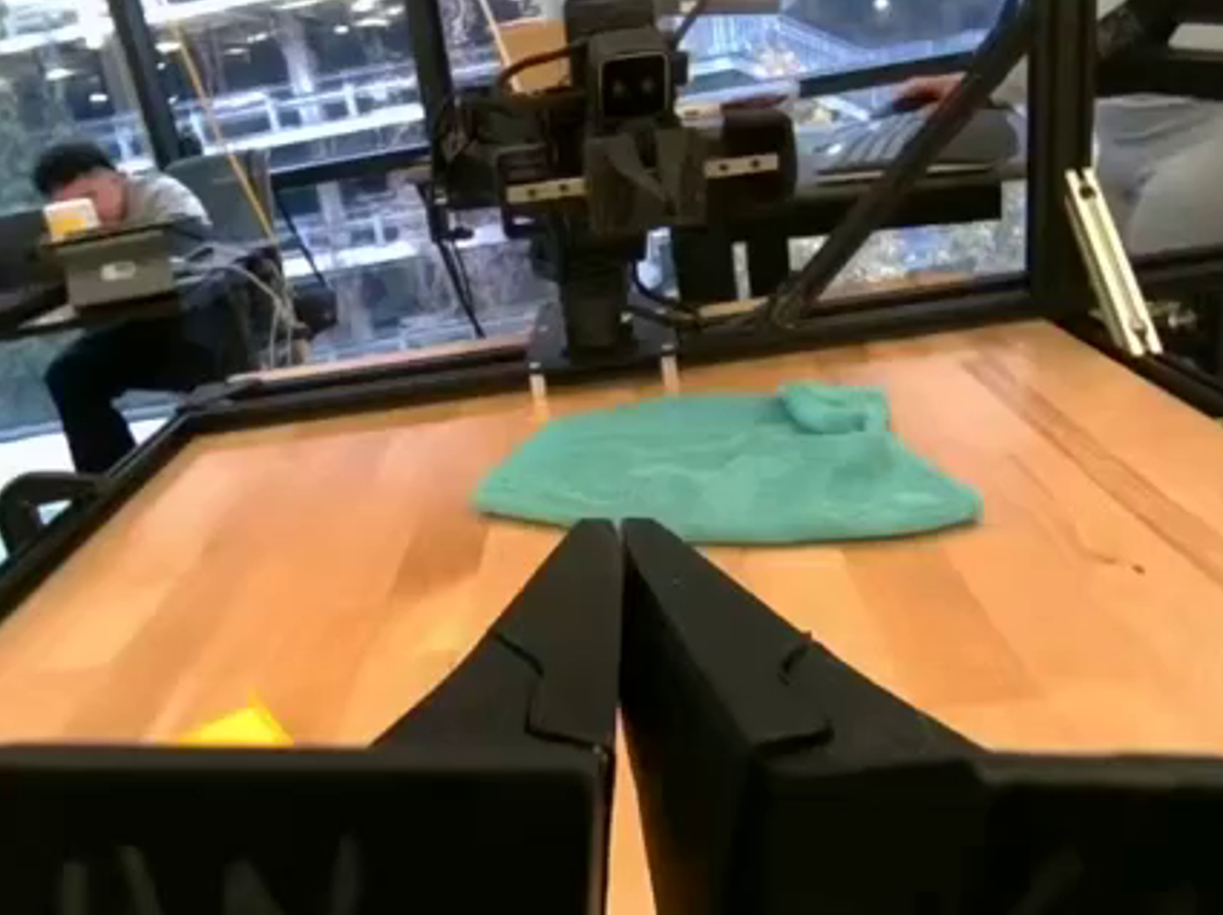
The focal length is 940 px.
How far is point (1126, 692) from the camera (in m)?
0.344
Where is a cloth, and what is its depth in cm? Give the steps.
Location: (749, 470)
Endpoints: (505, 463), (922, 463)
Apparent size = 922 − 505 = 417 px
Real size ≈ 25.1 cm
Distance = focal length × real size ÷ apparent size = 940 × 25.1 ÷ 417 = 56.6 cm
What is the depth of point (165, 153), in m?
3.215
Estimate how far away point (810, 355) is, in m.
0.757
